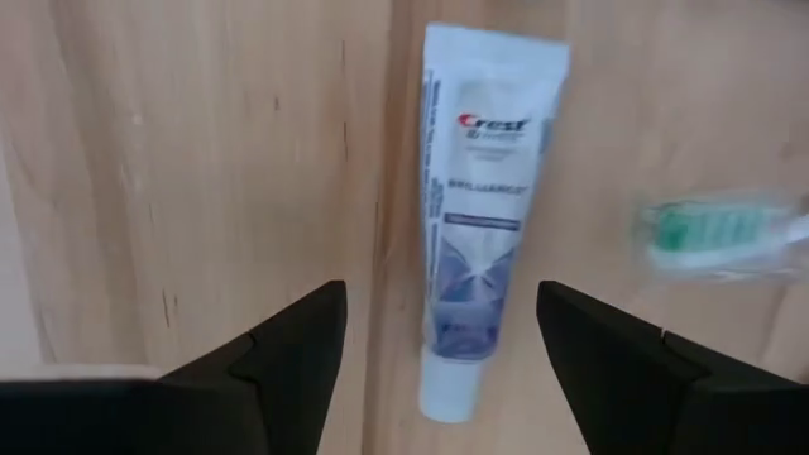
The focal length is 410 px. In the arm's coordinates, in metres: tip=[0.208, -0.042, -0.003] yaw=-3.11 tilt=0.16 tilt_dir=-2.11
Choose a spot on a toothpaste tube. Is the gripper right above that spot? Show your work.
Toothpaste tube: pixel (496, 73)
Spot straight below the gripper: (445, 302)
Gap right in the image ≈ 0.012 m
Gap up in the image ≈ 0.058 m
Image right, in the arm's axes = (cos(yaw), sin(yaw)) = (cos(-3.11), sin(-3.11)) = (-1.000, -0.032)
Image up, in the arm's axes = (-sin(yaw), cos(yaw)) = (0.032, -1.000)
Move = gap right × image right + gap up × image up = 0.012 × (-1.000, -0.032) + 0.058 × (0.032, -1.000) = (-0.010, -0.058) m
New position = tip + move = (0.208, -0.042) + (-0.010, -0.058) = (0.198, -0.100) m
Length of the move = √((-0.010)² + (-0.058)²) = 0.059 m
Lined up (within 0.02 m)? 0.059 ≥ 0.02, so no
